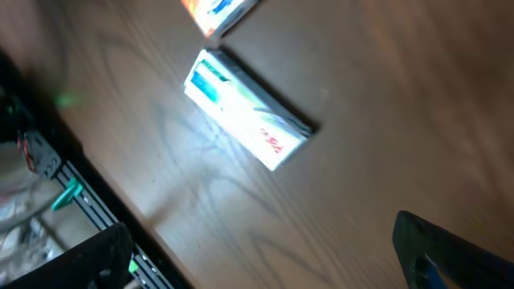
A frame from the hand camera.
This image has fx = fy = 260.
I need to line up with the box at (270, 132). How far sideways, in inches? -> 0.5 inches to the right
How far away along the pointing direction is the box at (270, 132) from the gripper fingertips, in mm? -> 153 millimetres
